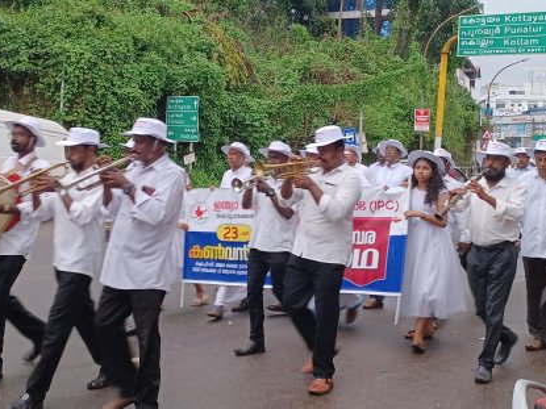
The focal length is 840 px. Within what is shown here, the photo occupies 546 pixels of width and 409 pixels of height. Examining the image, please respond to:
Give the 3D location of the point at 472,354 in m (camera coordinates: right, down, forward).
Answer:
(1.62, 1.22, 6.90)

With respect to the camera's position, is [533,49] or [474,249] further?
[533,49]

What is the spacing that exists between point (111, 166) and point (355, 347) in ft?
10.2

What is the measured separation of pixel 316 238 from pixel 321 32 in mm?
42030

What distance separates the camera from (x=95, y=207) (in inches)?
205

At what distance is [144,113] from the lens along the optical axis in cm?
2394

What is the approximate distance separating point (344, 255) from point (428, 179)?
6.54ft

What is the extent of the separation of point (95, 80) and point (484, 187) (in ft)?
56.6

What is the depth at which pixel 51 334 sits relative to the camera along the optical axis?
4.98 metres

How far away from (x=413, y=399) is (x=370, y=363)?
37.3 inches

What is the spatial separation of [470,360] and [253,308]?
5.79ft

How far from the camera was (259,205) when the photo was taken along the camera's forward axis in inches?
294

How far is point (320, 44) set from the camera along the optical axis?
3902 centimetres

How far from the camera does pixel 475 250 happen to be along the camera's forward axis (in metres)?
6.56

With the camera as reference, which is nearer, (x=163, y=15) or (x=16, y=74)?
(x=16, y=74)

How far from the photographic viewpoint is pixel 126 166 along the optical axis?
5.07 metres

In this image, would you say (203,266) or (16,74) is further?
(16,74)

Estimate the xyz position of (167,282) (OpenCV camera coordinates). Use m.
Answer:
(-0.61, 0.45, 4.85)

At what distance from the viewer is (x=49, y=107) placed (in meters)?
22.6

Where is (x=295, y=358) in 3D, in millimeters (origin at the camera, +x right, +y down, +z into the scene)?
(174, 1207, 6578)

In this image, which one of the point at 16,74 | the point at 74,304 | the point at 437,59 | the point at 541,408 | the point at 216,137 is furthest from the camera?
the point at 437,59

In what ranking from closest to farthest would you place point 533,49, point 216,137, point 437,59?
point 533,49, point 216,137, point 437,59

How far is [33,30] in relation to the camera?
22.3 metres
